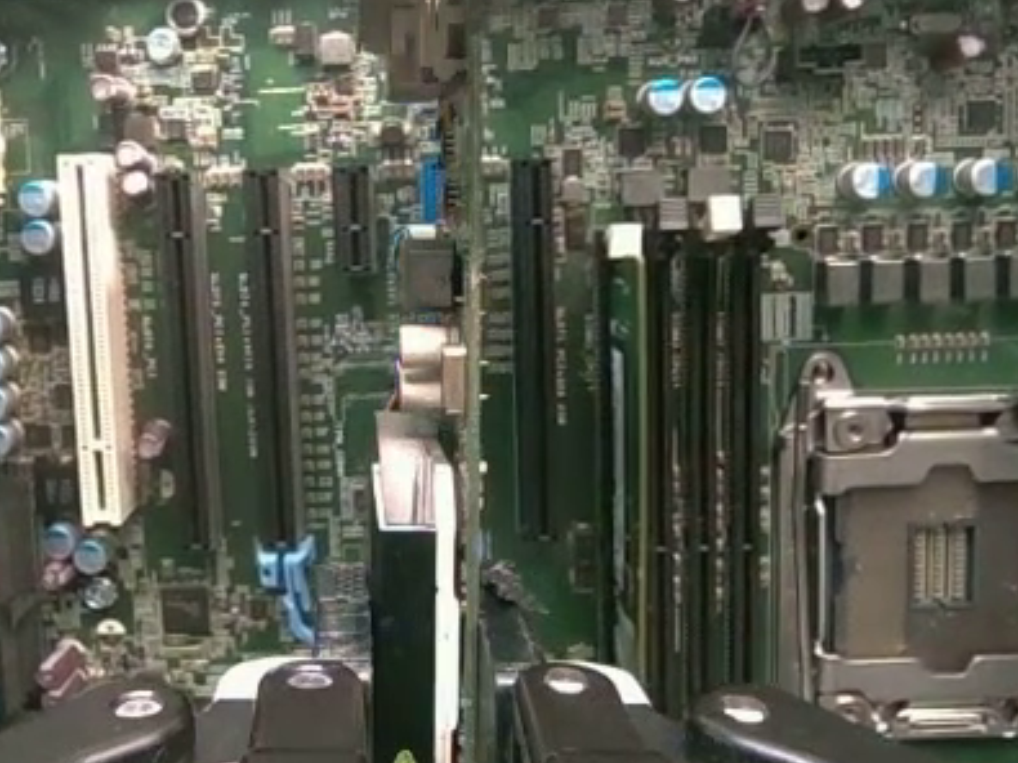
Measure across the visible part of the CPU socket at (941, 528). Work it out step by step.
Physical span ≈ 8.4 cm
Opposite edges: (941, 395), (941, 738)
Span in the image = 738 - 395 = 343 px
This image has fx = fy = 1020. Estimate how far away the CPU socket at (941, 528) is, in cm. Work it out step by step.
Depth = focal length · physical span / span in the image = 1020 · 8.4 / 343 = 25.0 cm
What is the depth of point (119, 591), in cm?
25.1
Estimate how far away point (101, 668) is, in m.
0.25
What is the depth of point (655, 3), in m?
0.23
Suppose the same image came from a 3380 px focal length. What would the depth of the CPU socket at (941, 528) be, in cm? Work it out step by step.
Depth = focal length · physical span / span in the image = 3380 · 8.4 / 343 = 82.8 cm
